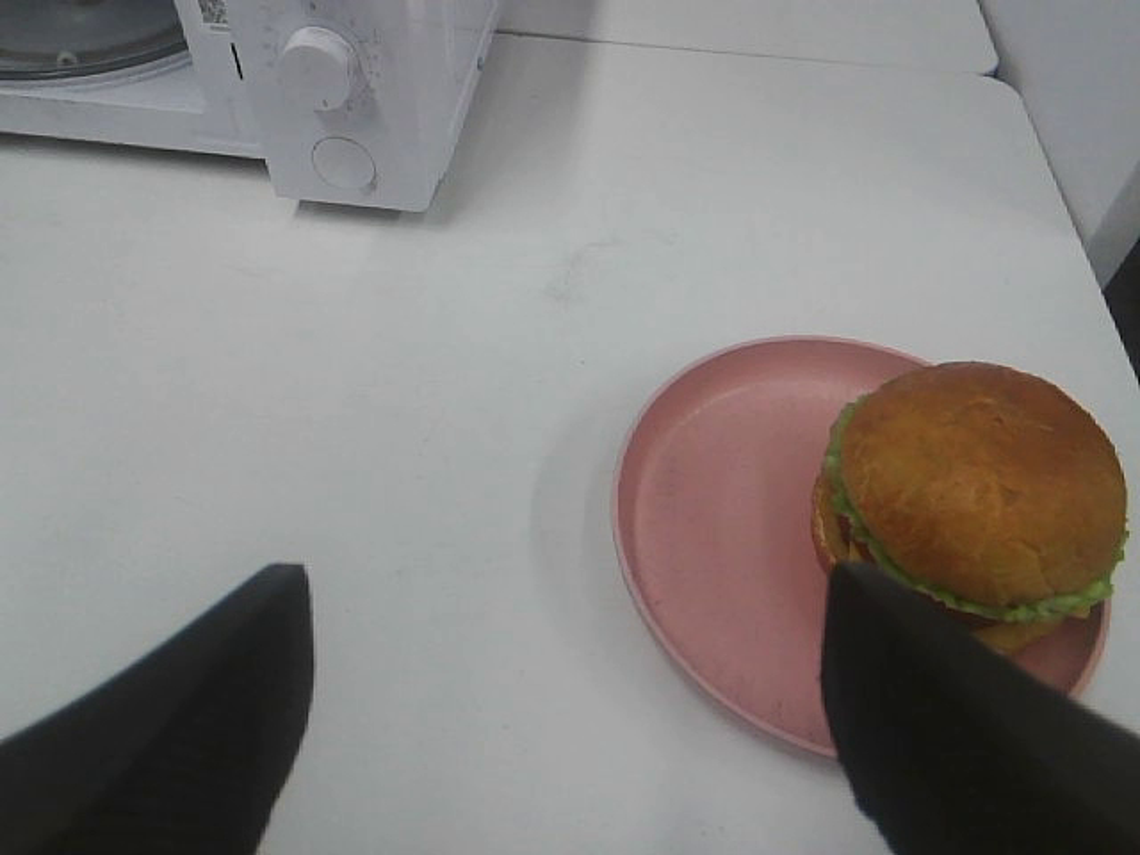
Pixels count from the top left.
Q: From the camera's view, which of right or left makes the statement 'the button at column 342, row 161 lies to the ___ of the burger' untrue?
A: right
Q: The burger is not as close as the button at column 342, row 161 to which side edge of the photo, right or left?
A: left
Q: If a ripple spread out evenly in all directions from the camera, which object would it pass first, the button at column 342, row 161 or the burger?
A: the burger
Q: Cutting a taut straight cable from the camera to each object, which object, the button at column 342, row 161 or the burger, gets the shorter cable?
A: the burger
